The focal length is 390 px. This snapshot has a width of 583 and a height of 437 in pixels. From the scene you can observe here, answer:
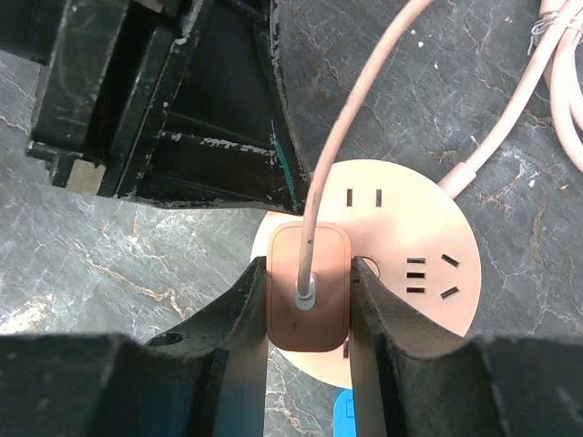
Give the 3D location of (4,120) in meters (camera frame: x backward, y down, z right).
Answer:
(-0.223, -0.053, -0.156)

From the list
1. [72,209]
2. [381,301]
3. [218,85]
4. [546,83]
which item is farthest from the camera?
[72,209]

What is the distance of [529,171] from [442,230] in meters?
0.07

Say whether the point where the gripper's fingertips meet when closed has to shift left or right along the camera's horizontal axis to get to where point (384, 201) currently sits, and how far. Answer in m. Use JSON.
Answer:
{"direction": "right", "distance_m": 0.033}

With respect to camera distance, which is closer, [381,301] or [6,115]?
[381,301]

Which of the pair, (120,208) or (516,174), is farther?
(120,208)

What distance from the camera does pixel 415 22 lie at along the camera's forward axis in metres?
0.20

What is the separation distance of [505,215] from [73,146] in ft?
0.61

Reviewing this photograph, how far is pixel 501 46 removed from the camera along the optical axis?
0.19 metres

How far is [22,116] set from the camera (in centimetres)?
22.1

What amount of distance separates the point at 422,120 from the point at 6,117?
0.22 m

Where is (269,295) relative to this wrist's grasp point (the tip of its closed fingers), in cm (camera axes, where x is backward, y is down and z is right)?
(2.4, 0.7, -1.4)

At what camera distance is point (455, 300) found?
0.538 ft

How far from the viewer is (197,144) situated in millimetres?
126

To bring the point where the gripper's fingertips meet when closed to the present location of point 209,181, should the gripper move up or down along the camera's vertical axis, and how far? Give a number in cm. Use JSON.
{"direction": "up", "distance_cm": 3.0}

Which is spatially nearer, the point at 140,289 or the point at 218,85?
the point at 218,85

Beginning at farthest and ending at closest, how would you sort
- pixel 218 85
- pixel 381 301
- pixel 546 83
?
pixel 546 83
pixel 218 85
pixel 381 301

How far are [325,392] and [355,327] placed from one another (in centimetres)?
11.2

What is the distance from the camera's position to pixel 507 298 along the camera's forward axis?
0.19m

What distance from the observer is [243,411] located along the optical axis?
3.16 inches

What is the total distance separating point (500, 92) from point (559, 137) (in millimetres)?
36

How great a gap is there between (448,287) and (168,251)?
141 mm

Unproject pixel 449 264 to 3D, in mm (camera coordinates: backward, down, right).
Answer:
(-164, 20, 68)

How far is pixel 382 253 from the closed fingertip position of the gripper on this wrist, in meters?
0.04

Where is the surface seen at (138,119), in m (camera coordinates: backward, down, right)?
(-0.101, -0.025, -0.038)

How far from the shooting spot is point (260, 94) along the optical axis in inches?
5.00

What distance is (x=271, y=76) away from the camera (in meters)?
0.12
